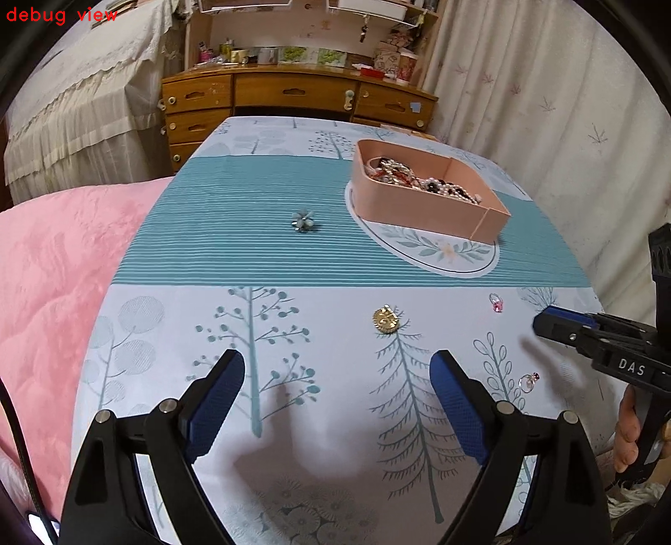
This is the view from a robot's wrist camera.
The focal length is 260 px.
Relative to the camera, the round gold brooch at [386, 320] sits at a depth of 18.2 cm.
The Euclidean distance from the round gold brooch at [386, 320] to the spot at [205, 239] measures 16.9 cm.
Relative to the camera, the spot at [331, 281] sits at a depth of 20.2 cm.
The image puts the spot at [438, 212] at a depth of 24.4 cm.
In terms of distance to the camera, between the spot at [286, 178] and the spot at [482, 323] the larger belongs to the spot at [286, 178].
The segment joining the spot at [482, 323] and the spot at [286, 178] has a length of 26.3 cm.
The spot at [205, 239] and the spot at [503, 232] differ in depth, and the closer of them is the spot at [205, 239].
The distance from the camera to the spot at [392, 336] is 17.9 cm.
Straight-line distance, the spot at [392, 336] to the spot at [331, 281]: 6.3 cm.
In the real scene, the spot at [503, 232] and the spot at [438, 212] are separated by 14.4 cm, point to point.
